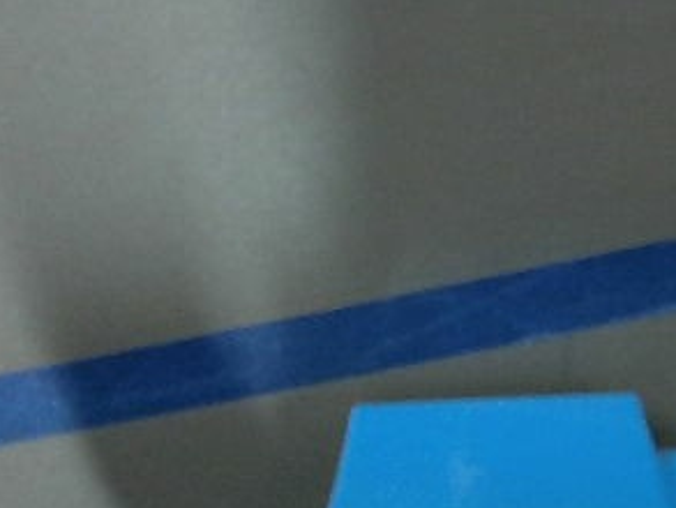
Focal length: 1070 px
Seen from the camera, the spot at (603,379) lies at a depth of 14.4 centimetres.
The camera sees the spot at (139,169) at a depth of 14.2 centimetres.
The spot at (587,426) appears at a camera distance of 12.7 centimetres.
The distance from the camera to the spot at (65,185) comes out to 14.4 centimetres.
From the lens, the spot at (51,81) is about 14.0 centimetres away.
